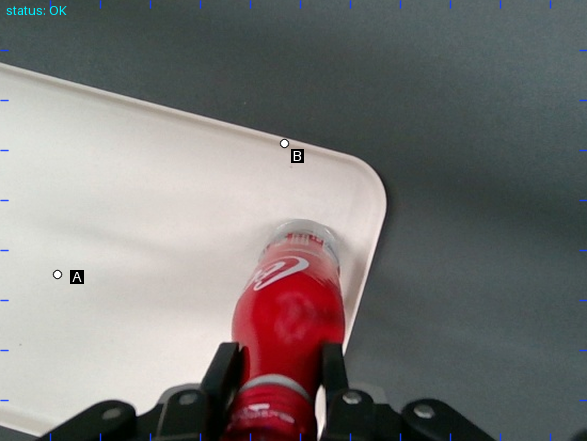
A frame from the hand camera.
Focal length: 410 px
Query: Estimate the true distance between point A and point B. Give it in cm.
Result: about 19.8 centimetres
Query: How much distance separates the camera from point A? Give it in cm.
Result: about 31.1 centimetres
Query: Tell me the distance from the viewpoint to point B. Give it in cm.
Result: about 29.3 centimetres
